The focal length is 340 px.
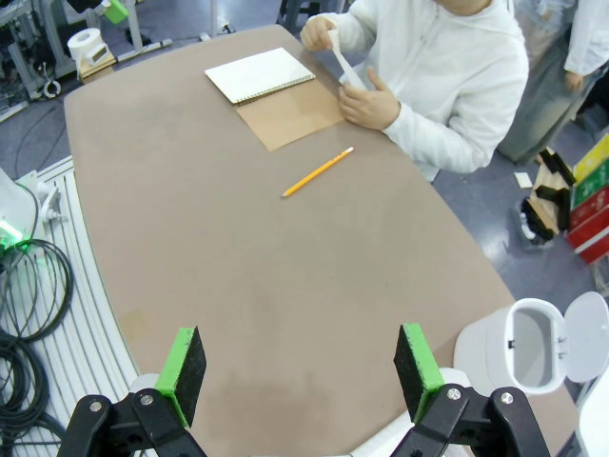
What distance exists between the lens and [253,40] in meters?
0.780

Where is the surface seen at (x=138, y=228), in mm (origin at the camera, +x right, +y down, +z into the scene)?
(-269, -16, 518)

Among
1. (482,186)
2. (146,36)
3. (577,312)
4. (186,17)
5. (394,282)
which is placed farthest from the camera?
(186,17)

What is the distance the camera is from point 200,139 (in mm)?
611

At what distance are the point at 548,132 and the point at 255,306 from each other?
2043mm

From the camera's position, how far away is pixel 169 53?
0.725m

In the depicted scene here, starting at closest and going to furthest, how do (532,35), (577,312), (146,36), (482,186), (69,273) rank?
(577,312)
(69,273)
(532,35)
(482,186)
(146,36)

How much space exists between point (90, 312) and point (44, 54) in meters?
2.009

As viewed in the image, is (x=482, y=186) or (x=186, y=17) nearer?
(x=482, y=186)

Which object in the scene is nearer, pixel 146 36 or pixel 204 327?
pixel 204 327

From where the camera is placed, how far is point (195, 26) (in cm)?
220.2

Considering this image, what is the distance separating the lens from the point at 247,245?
1.743 feet

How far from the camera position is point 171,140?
1.978ft

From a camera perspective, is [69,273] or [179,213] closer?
[179,213]

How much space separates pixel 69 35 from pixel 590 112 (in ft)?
15.687

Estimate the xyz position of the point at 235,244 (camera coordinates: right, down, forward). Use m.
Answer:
(-0.107, 0.008, 0.529)

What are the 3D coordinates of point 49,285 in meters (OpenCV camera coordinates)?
(-0.531, 0.096, 0.580)

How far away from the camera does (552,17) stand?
3.440 feet

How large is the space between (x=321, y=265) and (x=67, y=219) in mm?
585

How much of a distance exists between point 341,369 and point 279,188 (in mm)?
310

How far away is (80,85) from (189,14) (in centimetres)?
110.0

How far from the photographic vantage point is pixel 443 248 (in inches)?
22.72

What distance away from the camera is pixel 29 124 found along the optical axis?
159.0 cm
